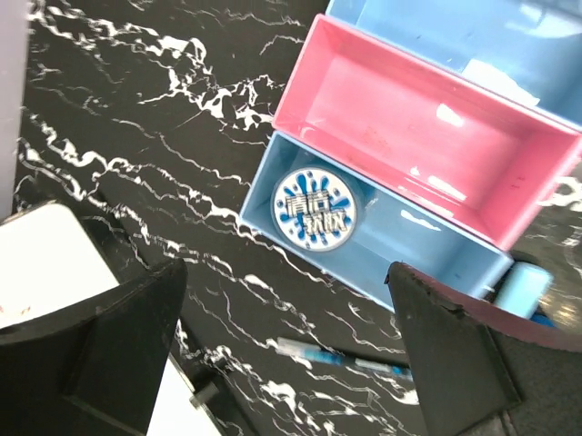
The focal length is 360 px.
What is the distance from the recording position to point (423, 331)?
0.113 metres

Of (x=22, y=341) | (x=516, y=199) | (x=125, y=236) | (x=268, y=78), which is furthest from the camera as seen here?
(x=125, y=236)

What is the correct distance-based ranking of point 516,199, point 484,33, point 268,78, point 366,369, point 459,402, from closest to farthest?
point 459,402
point 516,199
point 484,33
point 268,78
point 366,369

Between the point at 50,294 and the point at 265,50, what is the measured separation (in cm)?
32.7

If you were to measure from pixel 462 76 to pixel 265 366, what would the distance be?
329 millimetres

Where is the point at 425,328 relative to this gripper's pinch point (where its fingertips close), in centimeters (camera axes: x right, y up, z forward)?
(4.4, -1.5, -3.8)

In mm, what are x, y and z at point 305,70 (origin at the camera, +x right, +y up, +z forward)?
(9, 102, 240)

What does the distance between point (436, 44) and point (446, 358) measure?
0.240 metres

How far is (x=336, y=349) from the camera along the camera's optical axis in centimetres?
35.1

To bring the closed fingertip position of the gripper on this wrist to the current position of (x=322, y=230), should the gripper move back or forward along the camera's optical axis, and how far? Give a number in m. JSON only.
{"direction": "forward", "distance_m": 0.097}

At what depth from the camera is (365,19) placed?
0.878 ft

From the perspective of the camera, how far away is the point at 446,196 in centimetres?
28.2

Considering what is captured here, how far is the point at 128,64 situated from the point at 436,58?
286 millimetres

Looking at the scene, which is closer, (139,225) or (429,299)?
(429,299)

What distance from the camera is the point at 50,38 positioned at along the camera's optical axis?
0.372 metres

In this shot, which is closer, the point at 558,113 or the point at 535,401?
the point at 535,401

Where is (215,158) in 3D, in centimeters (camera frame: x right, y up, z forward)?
(-7.5, 6.1, 34.3)

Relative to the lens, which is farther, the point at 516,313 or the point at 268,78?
the point at 268,78

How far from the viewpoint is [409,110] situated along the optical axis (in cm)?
27.4

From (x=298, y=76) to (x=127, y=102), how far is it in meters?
0.215

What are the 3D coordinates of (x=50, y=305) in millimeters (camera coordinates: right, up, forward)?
(-252, -88, 365)

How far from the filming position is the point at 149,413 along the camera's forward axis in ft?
0.371

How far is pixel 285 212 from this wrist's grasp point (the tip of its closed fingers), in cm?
10.6

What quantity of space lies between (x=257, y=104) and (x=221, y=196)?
0.096 metres

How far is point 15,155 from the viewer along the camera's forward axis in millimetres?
430

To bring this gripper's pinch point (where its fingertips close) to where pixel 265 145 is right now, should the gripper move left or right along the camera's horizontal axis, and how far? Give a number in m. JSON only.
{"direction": "left", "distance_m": 0.023}

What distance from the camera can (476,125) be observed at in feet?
0.862
